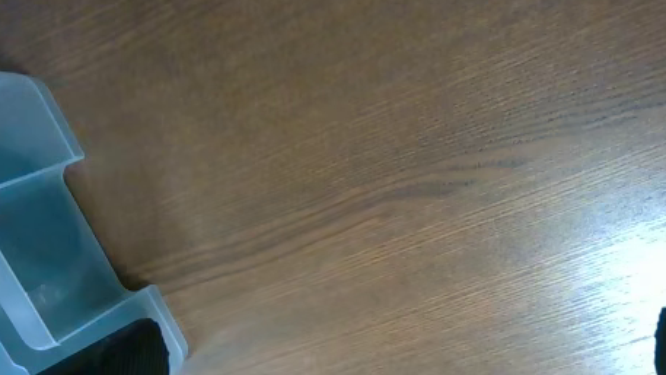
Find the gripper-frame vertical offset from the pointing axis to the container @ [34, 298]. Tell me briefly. You'd move 0.101 m down.
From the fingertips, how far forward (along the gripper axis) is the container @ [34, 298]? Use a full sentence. In the gripper's forward direction, the gap from the tips to the container @ [34, 298] measures 0.134 m.
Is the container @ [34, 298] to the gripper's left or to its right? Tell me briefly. The container @ [34, 298] lies to the gripper's left.
